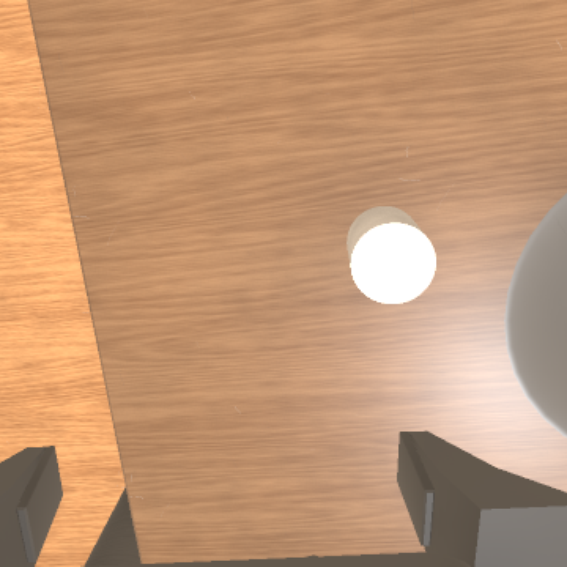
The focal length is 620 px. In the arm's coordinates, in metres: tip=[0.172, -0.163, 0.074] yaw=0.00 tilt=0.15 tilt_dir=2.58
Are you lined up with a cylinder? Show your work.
Cylinder: at (389, 255)
Where the gripper would land: (269, 311)
Error right in the picture ≈ 0.051 m
Error up in the picture ≈ 0.038 m
Picture right, in the arm's axes = (cos(yaw), sin(yaw)) = (cos(0.00), sin(0.00)) = (1.000, 0.000)
Picture up, in the arm's axes = (-sin(yaw), cos(yaw)) = (0.000, 1.000)
Move = error right · picture right + error up · picture up = 0.051 · (1.000, 0.000) + 0.038 · (0.000, 1.000) = (0.051, 0.038) m
Goal = tip + move = (0.172, -0.163) + (0.051, 0.038) = (0.223, -0.125) m
Length of the move = √(0.051² + 0.038²) = 0.064 m
Lined up (within 0.02 m)? 0.064 ≥ 0.02, so no
